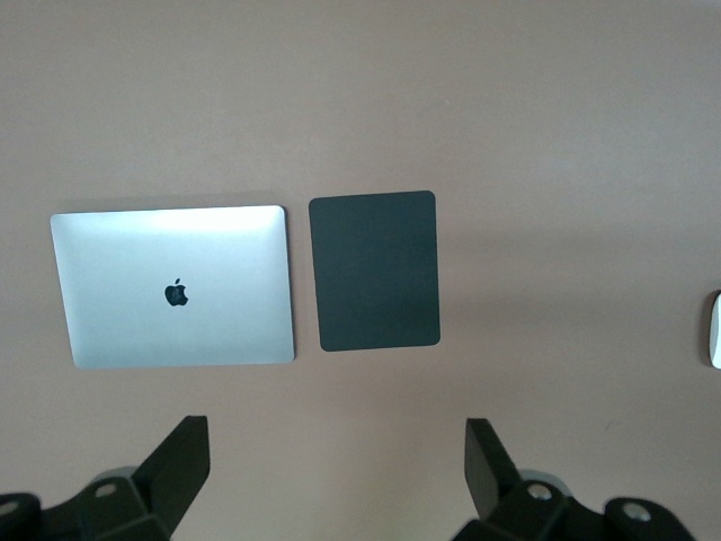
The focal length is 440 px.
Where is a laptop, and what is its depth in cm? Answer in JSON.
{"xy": [184, 286], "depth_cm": 57.3}
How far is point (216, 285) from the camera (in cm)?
57.3
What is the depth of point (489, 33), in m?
0.53
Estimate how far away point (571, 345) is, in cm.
60.4
